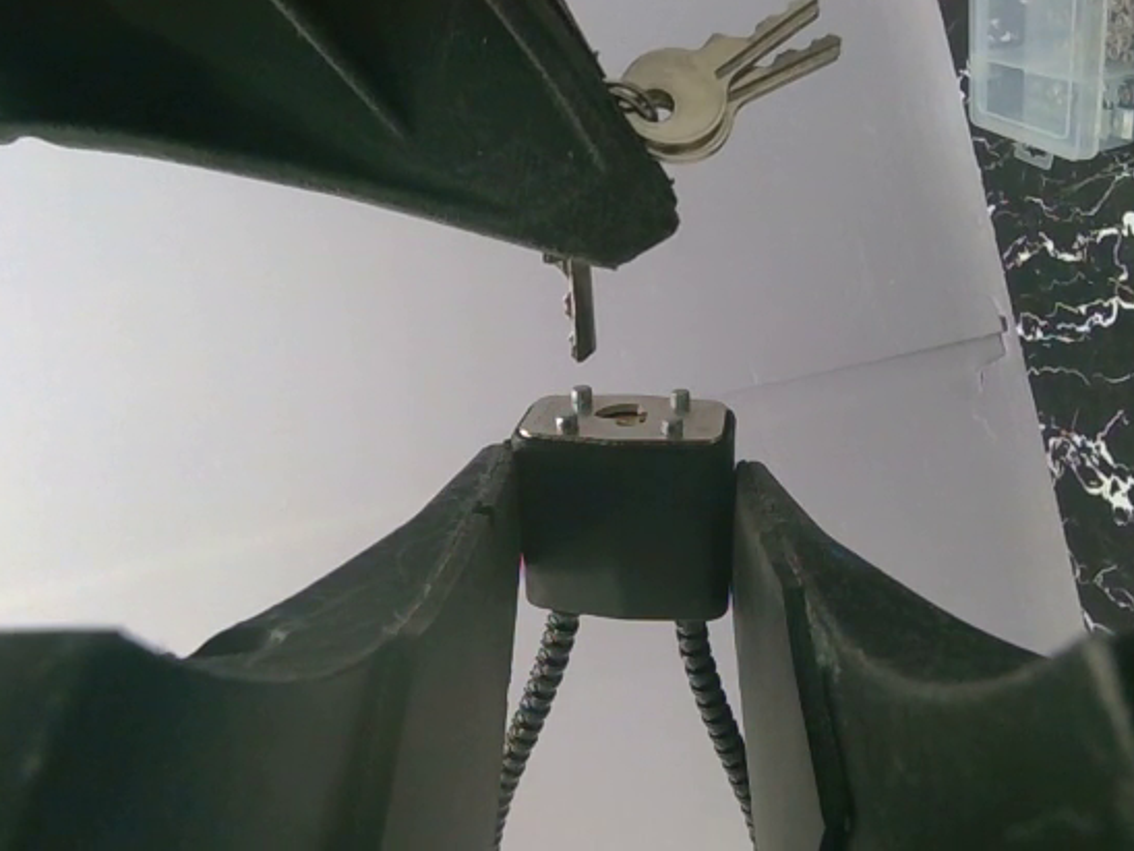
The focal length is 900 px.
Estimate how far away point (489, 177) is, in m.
0.116
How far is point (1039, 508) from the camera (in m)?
0.784
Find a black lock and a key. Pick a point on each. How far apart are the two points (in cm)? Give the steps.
Black lock: at (621, 456), depth ≈ 12.8 cm
Key: at (580, 276), depth ≈ 12.8 cm
Difference in the image plane ≈ 2.6 cm
Depth difference = 12.8 − 12.8 = 0.0 cm
Total distance = √(difference in the image plane² + depth difference²) = √(2.6² + 0.0²) = 2.6 cm
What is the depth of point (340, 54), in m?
0.108
